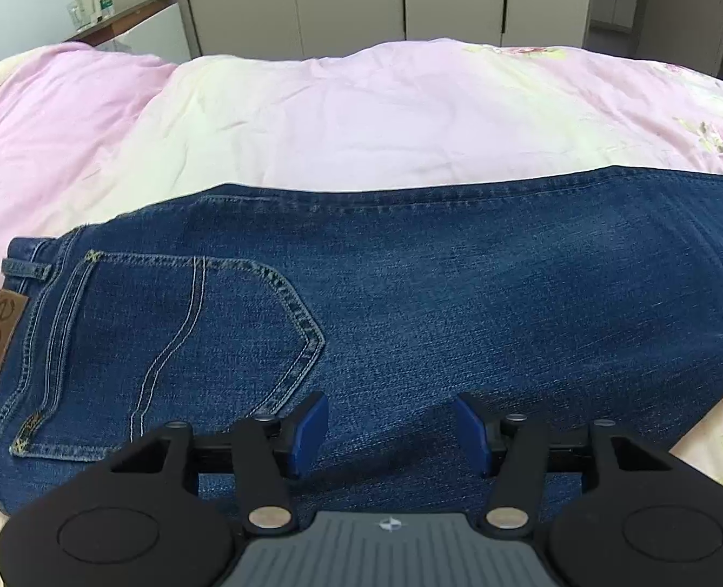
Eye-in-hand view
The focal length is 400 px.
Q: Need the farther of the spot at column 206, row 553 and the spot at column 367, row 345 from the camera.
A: The spot at column 367, row 345, I'd say.
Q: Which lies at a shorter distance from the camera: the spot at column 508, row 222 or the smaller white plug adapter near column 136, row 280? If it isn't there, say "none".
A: none
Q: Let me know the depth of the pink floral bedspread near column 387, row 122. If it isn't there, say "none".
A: Depth: 370 millimeters.
